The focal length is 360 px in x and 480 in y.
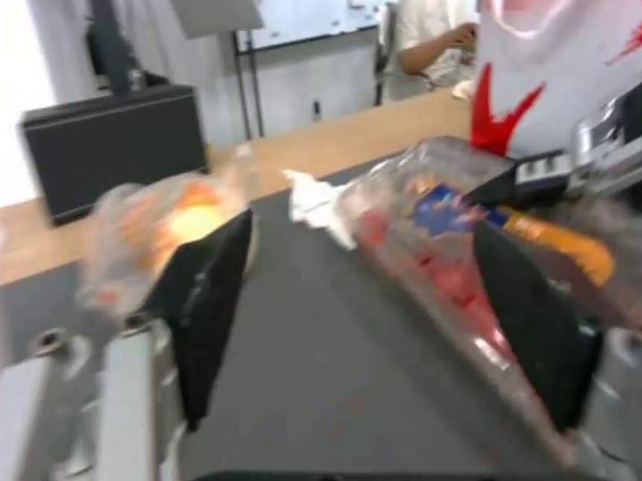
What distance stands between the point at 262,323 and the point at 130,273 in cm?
9.4

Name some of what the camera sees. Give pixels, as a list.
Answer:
- tray [438,252]

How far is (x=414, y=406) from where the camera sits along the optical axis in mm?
183

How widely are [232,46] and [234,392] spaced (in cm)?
277.3

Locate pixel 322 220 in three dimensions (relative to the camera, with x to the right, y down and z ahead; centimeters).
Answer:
(0.1, -1.4, 34.9)

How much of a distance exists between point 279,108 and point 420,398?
3.04 meters

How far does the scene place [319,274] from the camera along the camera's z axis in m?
0.29

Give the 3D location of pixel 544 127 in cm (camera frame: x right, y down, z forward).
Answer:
(23.4, -8.9, 36.6)

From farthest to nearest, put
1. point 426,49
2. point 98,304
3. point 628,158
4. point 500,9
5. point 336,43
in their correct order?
1. point 336,43
2. point 426,49
3. point 500,9
4. point 98,304
5. point 628,158

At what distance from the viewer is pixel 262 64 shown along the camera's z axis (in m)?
2.88

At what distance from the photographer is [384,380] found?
19.8 centimetres

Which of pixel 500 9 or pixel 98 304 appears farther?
pixel 500 9

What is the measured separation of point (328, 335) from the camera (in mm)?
232

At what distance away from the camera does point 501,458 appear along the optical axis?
156 mm

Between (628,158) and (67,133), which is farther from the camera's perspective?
(67,133)

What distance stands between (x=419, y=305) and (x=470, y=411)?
75 millimetres

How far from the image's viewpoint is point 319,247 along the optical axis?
0.32 metres

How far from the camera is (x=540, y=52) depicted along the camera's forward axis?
339mm
